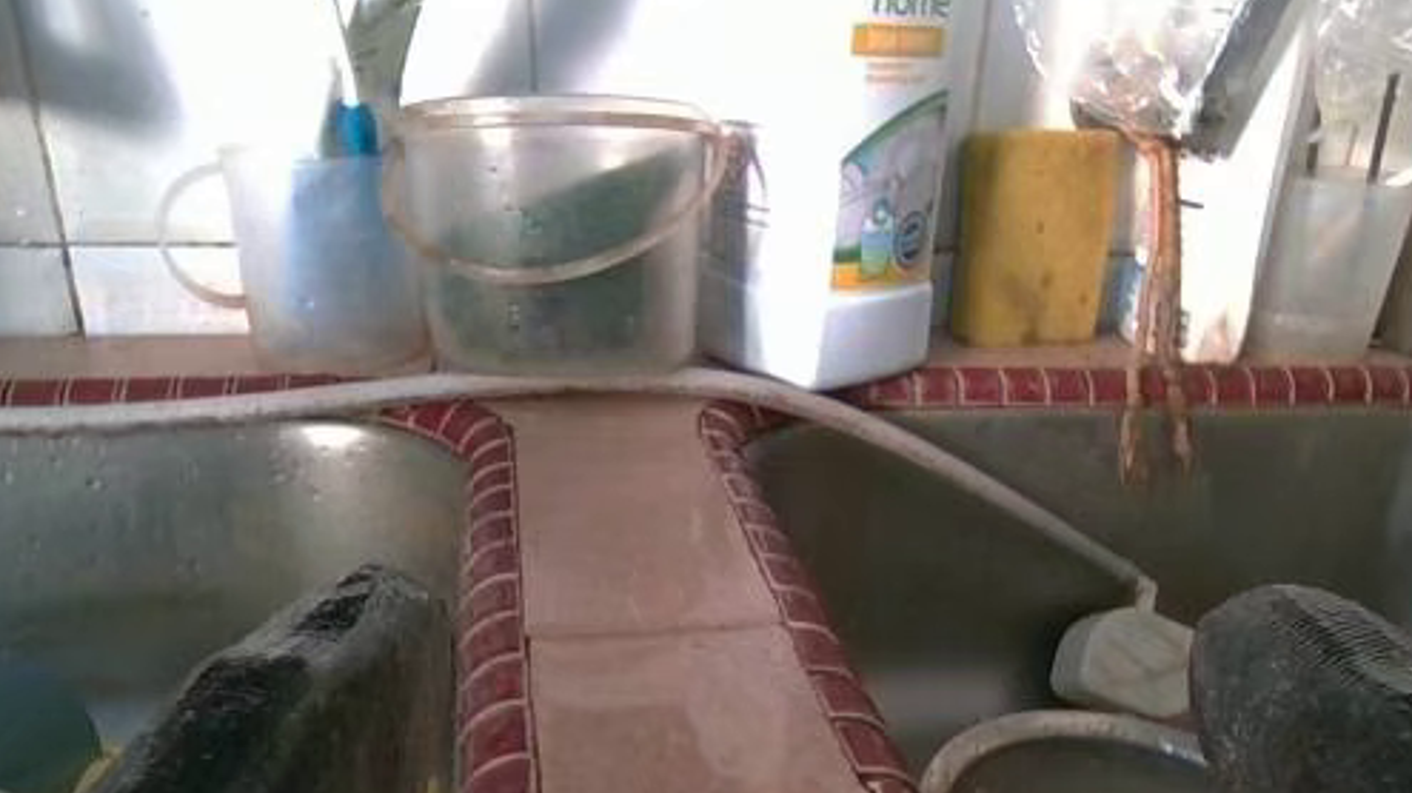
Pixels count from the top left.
A grasp on the yellow sponge at (1039, 183) requires a jaw opening of about 6.3cm.
Looking through the camera, the yellow sponge at (1039, 183) is about 47.7cm away.
